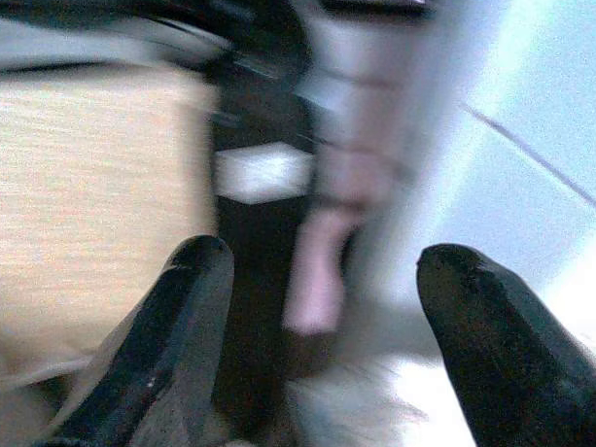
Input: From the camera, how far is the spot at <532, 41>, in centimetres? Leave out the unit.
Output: 21.8
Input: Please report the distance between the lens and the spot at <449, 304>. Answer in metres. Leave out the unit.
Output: 0.086
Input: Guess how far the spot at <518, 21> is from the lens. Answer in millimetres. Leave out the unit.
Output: 222
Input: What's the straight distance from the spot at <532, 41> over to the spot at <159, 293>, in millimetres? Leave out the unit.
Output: 243
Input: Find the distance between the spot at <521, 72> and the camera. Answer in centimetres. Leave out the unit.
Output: 22.6
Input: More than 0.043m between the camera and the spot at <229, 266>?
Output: yes
